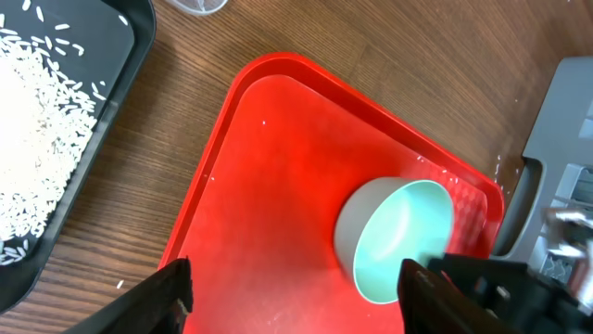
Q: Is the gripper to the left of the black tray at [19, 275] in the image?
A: No
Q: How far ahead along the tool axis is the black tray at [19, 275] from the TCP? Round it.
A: Approx. 2in.
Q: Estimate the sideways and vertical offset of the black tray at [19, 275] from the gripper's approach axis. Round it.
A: Left: 6in and down: 2in.
